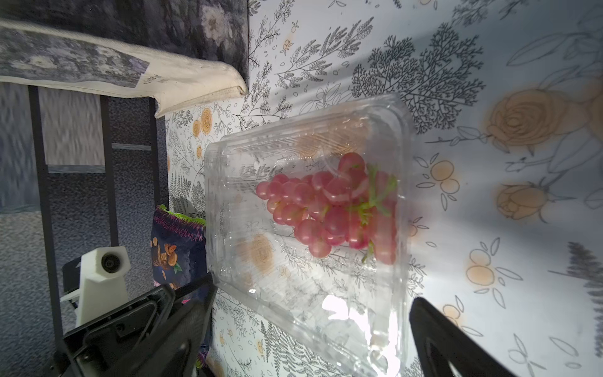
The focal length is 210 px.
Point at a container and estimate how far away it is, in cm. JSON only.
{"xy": [334, 299], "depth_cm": 19.5}
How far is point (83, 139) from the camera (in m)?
0.428
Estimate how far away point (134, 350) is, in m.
0.067
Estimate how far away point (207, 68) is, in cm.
24.0
